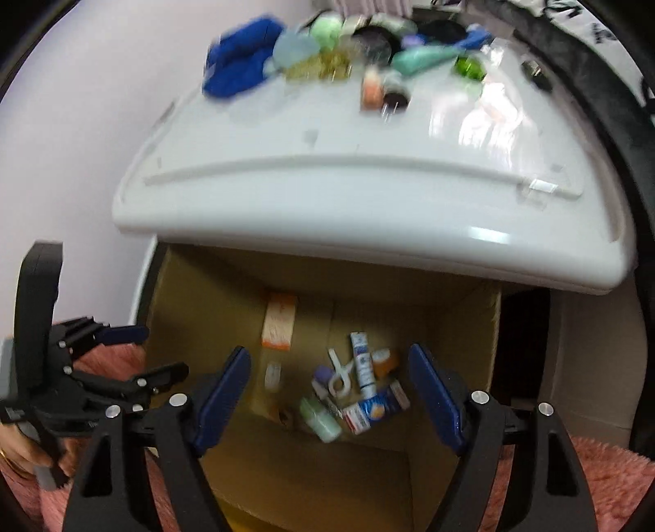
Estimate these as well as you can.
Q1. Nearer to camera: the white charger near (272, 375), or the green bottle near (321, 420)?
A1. green bottle

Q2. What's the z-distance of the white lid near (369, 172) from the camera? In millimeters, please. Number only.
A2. 167

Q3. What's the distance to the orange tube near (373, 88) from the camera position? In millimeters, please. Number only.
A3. 176

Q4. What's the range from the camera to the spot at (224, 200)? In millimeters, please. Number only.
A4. 192

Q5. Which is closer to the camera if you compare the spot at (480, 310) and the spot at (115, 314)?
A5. spot at (480, 310)

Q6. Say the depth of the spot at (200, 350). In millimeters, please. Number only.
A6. 326

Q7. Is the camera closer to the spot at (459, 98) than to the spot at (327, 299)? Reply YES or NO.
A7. YES.

